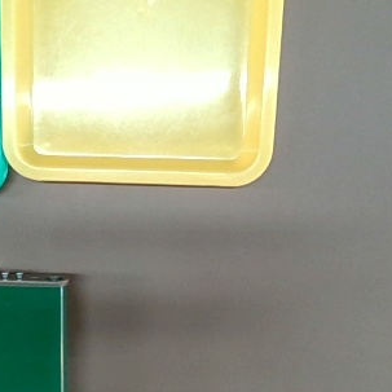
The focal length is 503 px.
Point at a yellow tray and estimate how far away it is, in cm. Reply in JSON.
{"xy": [140, 46], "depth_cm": 49.8}
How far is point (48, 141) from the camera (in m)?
0.518
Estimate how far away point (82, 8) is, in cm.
49.3
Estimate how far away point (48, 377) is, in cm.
49.2
